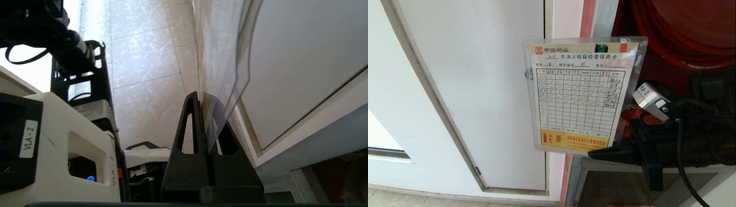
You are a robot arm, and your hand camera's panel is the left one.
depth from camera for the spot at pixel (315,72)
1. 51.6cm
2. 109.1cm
1
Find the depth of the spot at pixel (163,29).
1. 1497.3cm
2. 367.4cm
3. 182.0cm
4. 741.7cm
3
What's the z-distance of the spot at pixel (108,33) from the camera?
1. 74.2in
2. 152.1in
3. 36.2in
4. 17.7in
1
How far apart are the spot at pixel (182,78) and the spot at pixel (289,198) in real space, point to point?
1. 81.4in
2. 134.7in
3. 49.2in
3
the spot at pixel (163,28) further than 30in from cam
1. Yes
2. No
1
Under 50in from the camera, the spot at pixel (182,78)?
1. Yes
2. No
2
